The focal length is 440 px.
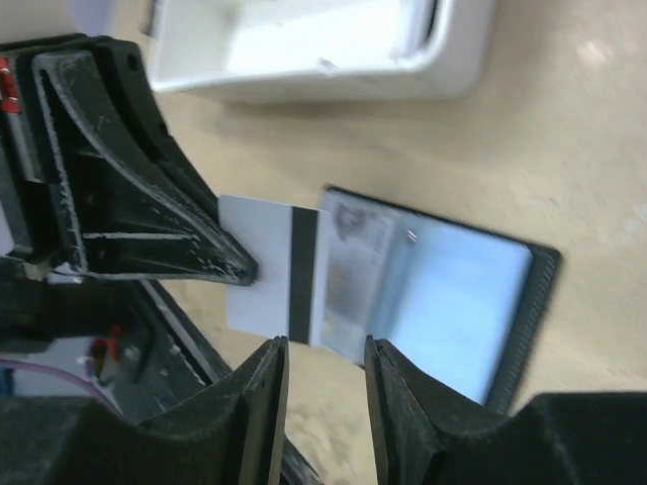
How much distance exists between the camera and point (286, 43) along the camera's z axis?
1.107 ft

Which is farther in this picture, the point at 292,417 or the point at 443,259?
the point at 292,417

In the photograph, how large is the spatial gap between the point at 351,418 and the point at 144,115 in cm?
21.3

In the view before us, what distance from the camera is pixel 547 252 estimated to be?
0.201m

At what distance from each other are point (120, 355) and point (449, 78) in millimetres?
451

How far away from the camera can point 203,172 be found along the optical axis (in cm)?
41.5

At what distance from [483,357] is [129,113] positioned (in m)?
0.201

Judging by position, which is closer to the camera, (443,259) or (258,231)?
(258,231)

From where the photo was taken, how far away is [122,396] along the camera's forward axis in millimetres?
489

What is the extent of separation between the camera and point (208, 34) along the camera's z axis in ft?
1.240

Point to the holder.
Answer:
(448, 297)

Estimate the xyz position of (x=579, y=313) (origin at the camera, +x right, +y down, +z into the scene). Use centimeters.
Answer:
(11.6, 3.2, 19.4)

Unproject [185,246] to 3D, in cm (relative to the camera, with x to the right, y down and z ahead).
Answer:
(-6.6, 0.2, 21.1)

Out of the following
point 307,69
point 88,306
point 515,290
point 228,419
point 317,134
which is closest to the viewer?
point 228,419

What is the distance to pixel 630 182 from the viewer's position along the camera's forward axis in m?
0.183

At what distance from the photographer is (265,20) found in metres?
0.354

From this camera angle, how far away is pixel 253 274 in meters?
0.216

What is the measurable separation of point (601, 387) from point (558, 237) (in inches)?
2.69
